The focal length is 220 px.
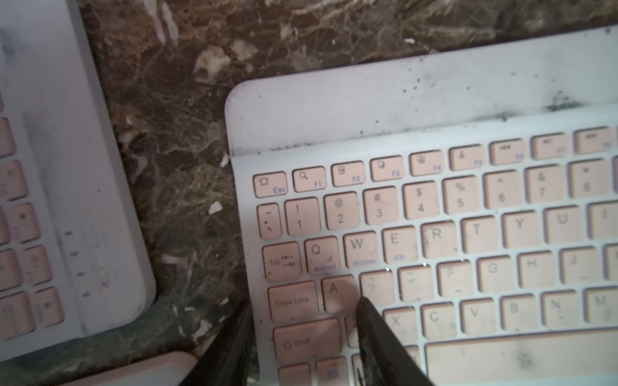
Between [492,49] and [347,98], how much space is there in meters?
0.07

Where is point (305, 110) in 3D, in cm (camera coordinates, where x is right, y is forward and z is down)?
(0.0, 9.3, -3.1)

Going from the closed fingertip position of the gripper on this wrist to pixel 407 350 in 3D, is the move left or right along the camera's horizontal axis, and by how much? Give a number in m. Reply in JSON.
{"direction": "right", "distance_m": 0.044}

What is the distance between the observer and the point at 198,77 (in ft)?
0.30

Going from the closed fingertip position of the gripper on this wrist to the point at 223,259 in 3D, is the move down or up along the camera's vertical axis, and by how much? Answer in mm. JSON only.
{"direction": "up", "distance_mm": 21}

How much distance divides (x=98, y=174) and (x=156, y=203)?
0.02 metres

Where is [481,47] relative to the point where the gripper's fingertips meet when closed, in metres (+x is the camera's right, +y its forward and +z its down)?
(0.078, 0.001, -0.109)

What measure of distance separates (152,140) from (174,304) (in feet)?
0.22

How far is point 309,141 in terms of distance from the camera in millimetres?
92

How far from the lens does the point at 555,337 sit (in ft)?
0.30

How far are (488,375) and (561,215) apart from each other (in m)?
0.07

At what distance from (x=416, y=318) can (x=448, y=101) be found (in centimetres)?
8.8

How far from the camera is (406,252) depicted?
3.65 inches

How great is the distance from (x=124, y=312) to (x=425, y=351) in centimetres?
12.6

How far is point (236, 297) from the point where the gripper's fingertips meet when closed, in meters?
0.03

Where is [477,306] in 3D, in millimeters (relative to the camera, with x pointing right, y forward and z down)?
(73, 92, 47)

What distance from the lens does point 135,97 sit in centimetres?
9.0

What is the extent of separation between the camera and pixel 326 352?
0.09 meters

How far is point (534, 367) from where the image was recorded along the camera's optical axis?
92 mm

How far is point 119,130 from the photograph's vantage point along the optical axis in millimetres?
91

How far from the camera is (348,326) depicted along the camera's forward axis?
0.303 feet

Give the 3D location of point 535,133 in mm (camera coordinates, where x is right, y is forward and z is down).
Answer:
(97, 91, -21)
